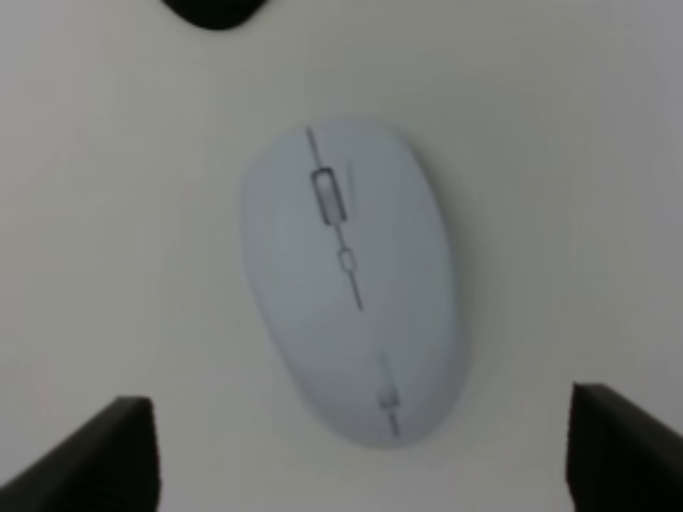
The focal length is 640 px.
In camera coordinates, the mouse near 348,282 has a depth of 18.6 cm.
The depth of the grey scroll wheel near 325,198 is 18.7 cm.
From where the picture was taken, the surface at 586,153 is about 19.9 cm away.
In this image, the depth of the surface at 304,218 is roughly 18.7 cm.
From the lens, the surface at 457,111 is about 20.3 cm away.
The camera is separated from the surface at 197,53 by 20.0 cm.
